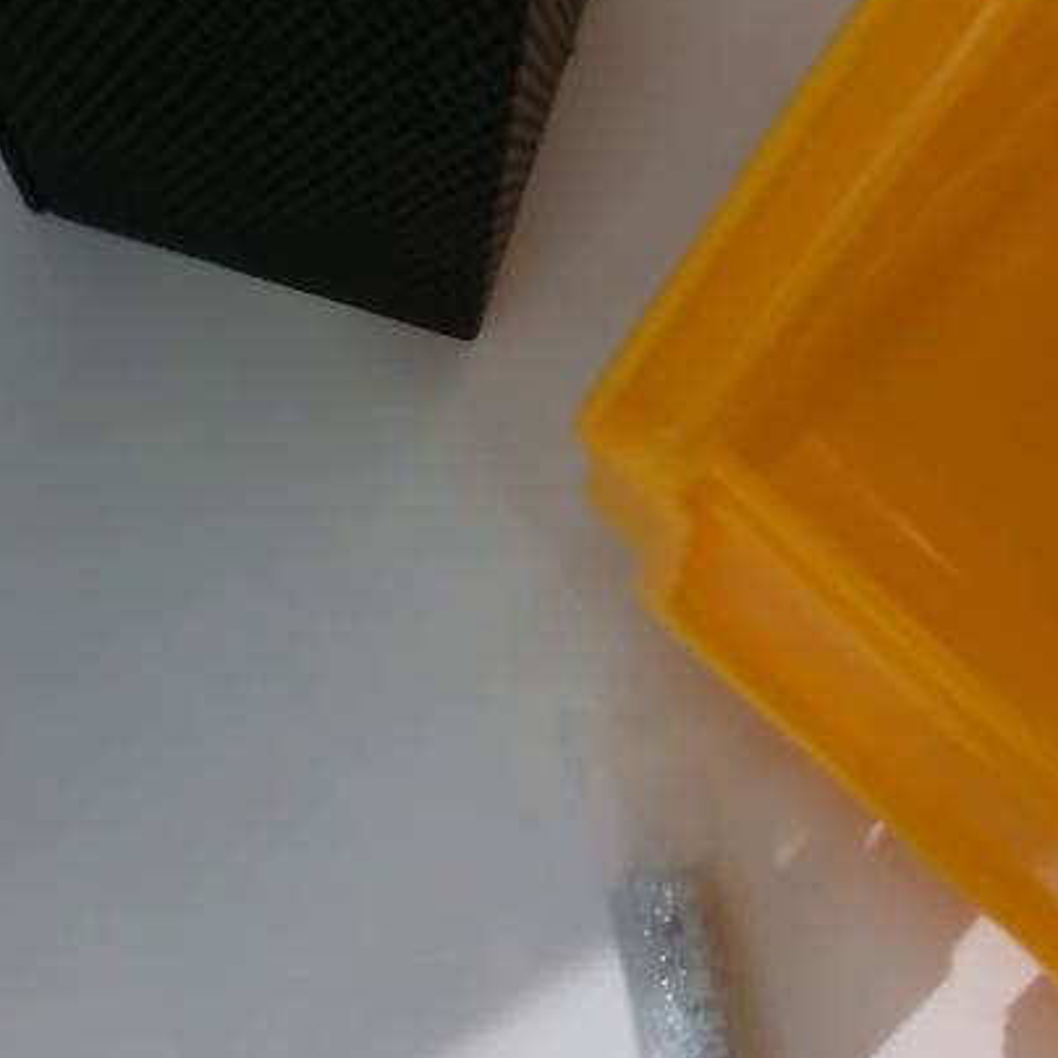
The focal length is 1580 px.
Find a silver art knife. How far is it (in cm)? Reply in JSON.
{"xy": [692, 1014], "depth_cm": 20.4}
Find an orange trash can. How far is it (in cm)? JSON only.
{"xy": [915, 498], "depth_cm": 22.8}
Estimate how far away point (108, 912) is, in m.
0.212
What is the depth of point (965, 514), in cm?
22.7
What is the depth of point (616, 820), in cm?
21.7
